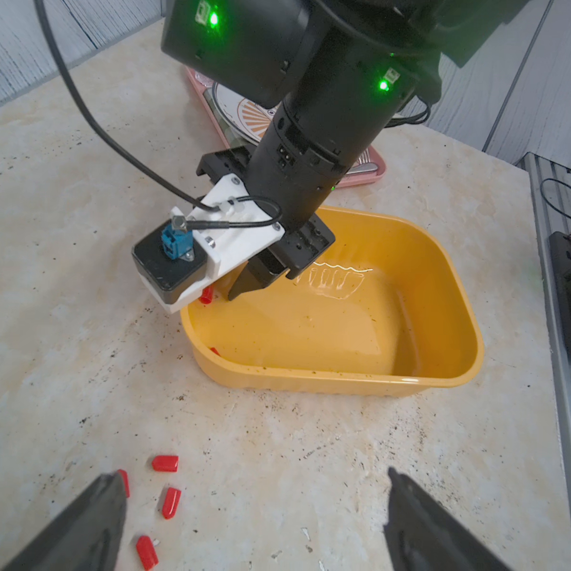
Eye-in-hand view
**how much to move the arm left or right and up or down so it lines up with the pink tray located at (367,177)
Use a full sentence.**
Lining the jaws up with the pink tray requires a translation of 17.3 cm right and 3.1 cm up.

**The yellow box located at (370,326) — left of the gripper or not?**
no

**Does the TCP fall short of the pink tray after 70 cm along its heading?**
no

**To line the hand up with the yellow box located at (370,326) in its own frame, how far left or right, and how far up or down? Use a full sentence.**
The sideways and vertical offset from the gripper's axis to the yellow box located at (370,326) is 12.7 cm right and 7.7 cm down.

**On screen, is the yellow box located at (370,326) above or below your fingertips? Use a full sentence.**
In the image, the yellow box located at (370,326) is above the fingertips.

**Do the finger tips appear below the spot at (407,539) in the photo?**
No.

